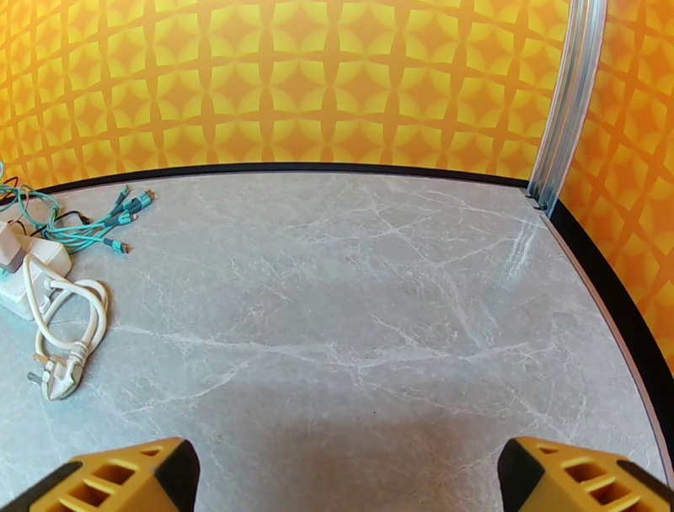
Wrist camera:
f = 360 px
Measure the sideways offset of the plug at (61, 376) from the jaws. Report lengths in cm. No need to be exact.
=> left: 20
How much does the wrist need to advance for the fingertips to be even with the plug at (61, 376) (cm)? No need to be exact. Digits only.
=> 7
